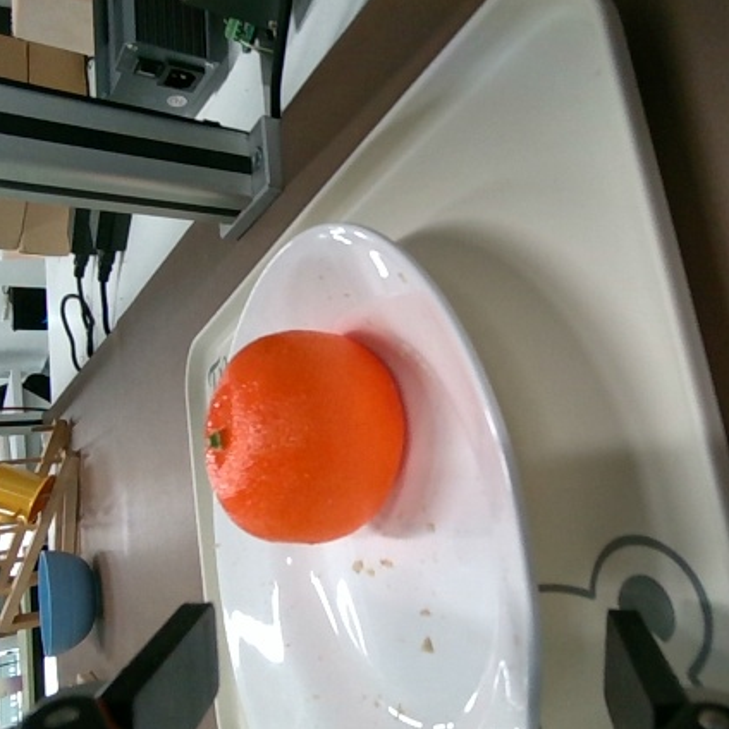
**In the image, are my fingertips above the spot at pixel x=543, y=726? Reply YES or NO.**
YES

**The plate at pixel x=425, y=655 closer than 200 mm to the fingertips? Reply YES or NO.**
YES

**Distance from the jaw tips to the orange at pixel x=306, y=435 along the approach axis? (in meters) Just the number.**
0.049

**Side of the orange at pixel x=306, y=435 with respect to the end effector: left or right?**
left

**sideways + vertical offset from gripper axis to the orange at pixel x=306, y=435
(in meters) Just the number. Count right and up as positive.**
[-0.037, 0.037]

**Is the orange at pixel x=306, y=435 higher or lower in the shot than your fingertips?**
higher

